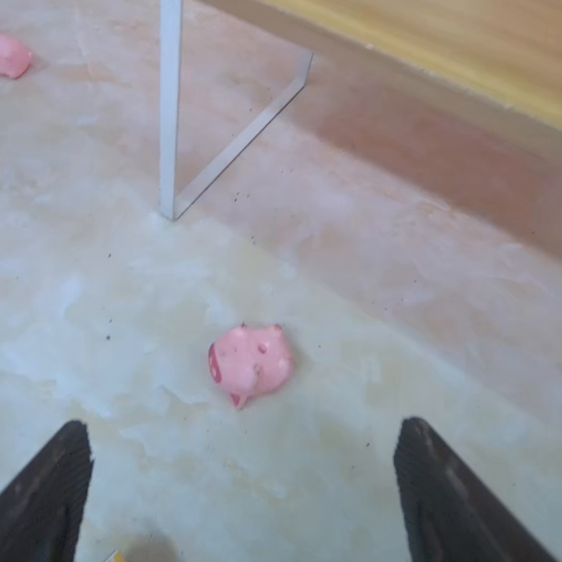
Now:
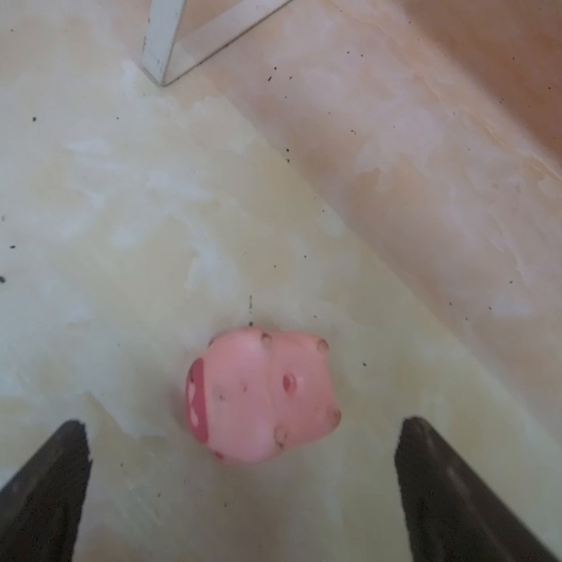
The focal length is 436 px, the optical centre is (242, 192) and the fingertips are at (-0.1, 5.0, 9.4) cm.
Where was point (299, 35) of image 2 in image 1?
[250, 170]
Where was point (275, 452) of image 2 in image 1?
[257, 379]
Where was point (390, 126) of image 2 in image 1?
[317, 207]
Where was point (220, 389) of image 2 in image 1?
[222, 352]
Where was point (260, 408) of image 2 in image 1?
[245, 358]
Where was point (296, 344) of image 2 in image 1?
[263, 328]
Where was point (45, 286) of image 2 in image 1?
[130, 336]
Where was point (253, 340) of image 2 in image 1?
[238, 330]
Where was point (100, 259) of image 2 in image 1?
[156, 318]
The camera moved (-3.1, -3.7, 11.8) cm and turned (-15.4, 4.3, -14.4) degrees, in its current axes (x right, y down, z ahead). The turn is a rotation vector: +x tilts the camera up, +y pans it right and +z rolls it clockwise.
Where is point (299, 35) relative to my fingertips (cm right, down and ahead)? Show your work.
In image 1: (250, 170)
Lens distortion: small
Corrected for the turn = (250, 170) rotated by (15.4, -4.3, 14.4) degrees = (238, 48)
Parallax in x = 238 - 299 = -61 px
Pixels from centre = 238 - 242 = -4 px
Depth = (focal length * move right - pixels from centre * move ahead) / parallax = (436 * (-3.1) - (-4) * 11.8) / (-61) = (-1351.6 - (-47.2)) / (-61) = -1304.4 / (-61) = 21.4 cm
Right of the camera: about 2.8 cm
Down from the camera: about -7.2 cm
From the fingertips = (right, down, depth) - fingertips = (2.8, -7.2, 21.4) - (-0.1, 5.0, 9.4) = (2.9, -12.2, 12.0) cm
Between the fingers? no
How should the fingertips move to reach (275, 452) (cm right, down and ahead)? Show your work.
In image 1: (257, 379)
Lens distortion: small
Corrected for the turn = (257, 379) rotated by (15.4, -4.3, 14.4) degrees = (195, 247)
Parallax in y = 247 - 452 = -205 px
Pixels from centre = 247 - 192 = 55 px
Depth = (focal length * move down - pixels from centre * move ahead) / parallax = (436 * (-3.7) - 55 * 11.8) / (-205) = (-1613.2 - 649) / (-205) = -2262.2 / (-205) = 11.0 cm
Right of the camera: about 0.8 cm
Down from the camera: about 6.2 cm
From the fingertips = (right, down, depth) - fingertips = (0.8, 6.2, 11.0) - (-0.1, 5.0, 9.4) = (0.9, 1.2, 1.6) cm
Between the fingers? maybe
